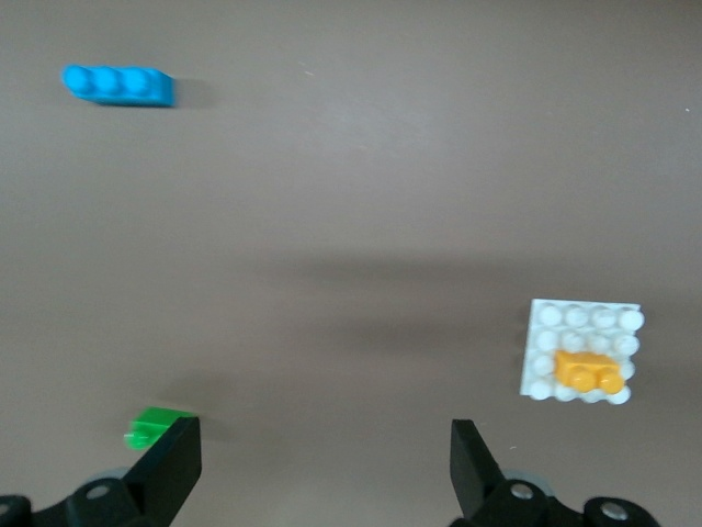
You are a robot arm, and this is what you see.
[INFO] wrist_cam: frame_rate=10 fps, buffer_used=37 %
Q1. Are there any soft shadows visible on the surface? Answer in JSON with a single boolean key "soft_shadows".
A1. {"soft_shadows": true}

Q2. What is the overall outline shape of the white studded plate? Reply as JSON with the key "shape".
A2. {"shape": "square"}

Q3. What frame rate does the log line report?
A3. The log line reports a frame rate of 10 fps.

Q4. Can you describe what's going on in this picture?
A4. A few toy building bricks are spread out on a plain greyish surface: a blue one at the upper left, a green one at the lower left, and a white studded plate with an orange-yellow brick on it at the right. Two black gripper fingers reach in from the bottom edge. Most of the surface is empty.

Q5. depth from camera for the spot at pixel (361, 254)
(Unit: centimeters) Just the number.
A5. 51.9

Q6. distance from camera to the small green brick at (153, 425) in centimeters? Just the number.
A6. 53.8

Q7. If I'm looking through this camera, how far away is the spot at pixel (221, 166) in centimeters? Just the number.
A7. 50.6

